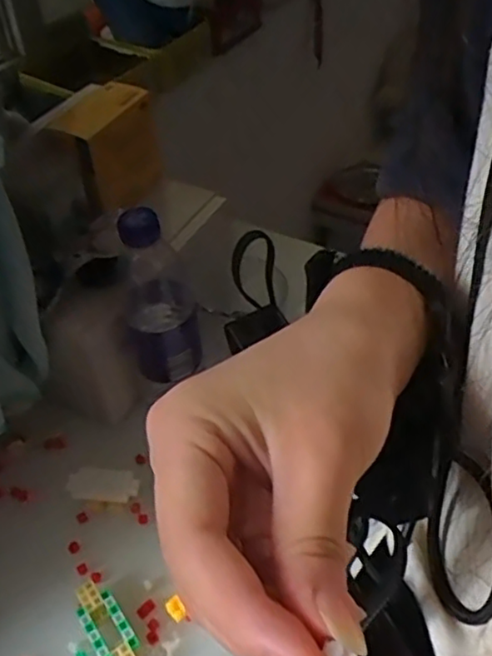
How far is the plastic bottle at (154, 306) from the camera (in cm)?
52.8
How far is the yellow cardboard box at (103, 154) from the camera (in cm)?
63.2
